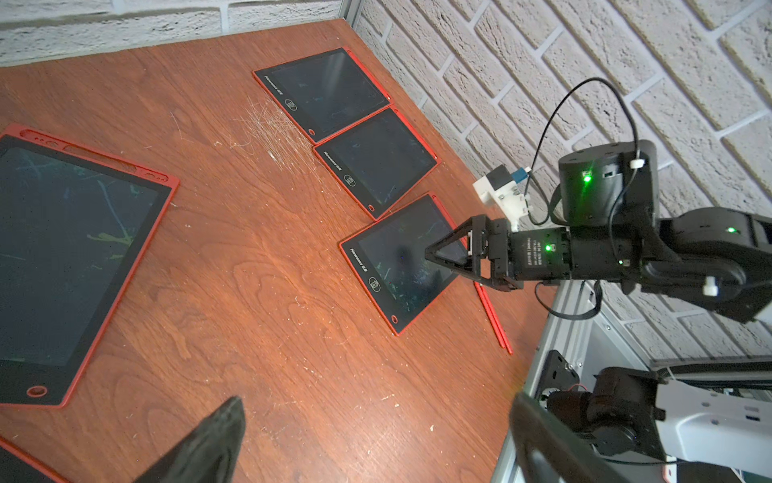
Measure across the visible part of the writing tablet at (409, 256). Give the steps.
Actual size ≈ 13.9 cm
Edges: (384, 217), (435, 298)
Size in the image = √((435 − 384)² + (298 − 217)²) = 96 px
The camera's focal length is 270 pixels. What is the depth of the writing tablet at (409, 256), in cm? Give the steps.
Distance = focal length × actual size ÷ size in the image = 270 × 13.9 ÷ 96 = 39.1 cm
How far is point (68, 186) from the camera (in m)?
0.267
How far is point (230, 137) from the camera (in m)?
0.361
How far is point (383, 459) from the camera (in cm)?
30.3
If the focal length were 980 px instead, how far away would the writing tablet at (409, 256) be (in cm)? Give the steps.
Distance = focal length × actual size ÷ size in the image = 980 × 13.9 ÷ 96 = 141.9 cm
